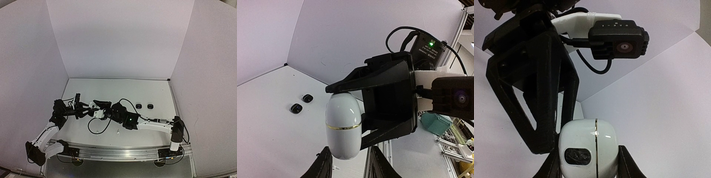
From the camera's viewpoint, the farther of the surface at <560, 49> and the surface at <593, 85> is the surface at <593, 85>.
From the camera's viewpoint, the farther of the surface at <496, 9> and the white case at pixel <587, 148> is the surface at <496, 9>.
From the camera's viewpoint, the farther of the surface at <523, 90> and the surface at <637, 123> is the surface at <637, 123>.
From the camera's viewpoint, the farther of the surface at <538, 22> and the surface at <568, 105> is the surface at <568, 105>.
